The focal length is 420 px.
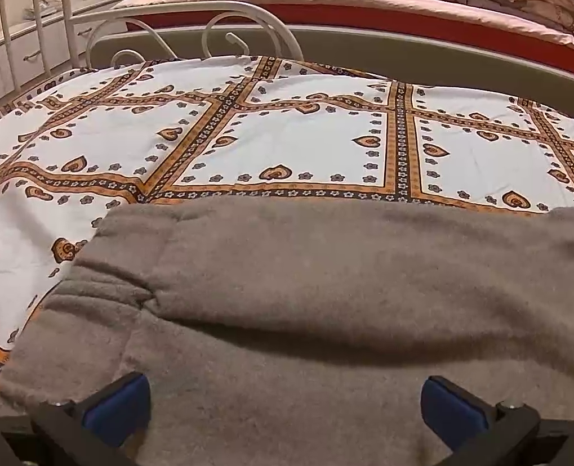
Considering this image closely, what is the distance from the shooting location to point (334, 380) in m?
0.168

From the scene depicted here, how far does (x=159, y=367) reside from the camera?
15.3 centimetres

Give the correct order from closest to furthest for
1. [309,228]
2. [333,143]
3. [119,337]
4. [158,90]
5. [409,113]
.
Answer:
[119,337] < [309,228] < [333,143] < [409,113] < [158,90]

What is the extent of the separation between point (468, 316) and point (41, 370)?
190 millimetres

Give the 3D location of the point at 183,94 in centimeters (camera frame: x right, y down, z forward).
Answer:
(-12.6, -17.2, 48.8)

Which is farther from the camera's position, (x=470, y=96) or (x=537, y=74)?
(x=537, y=74)

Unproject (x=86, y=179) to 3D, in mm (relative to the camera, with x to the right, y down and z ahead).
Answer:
(-175, -51, 338)

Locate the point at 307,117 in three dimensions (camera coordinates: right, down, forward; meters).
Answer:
(0.021, -0.119, 0.423)

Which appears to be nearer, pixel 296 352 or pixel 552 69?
pixel 296 352

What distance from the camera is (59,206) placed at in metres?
0.304

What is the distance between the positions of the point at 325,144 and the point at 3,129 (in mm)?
401

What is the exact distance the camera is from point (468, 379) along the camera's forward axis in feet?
0.559

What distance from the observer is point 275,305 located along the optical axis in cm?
17.2

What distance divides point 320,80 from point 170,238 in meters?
0.408

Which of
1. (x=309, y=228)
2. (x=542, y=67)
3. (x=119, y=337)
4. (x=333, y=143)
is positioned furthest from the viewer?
(x=542, y=67)

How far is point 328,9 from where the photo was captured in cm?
101.3

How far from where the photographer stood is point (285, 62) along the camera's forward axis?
592 mm

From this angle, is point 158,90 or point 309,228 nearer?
point 309,228

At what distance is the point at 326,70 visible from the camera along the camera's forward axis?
1.940 feet

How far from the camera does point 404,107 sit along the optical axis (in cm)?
45.7

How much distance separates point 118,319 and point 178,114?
327mm

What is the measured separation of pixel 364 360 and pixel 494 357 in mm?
67

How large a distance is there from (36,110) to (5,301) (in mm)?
387
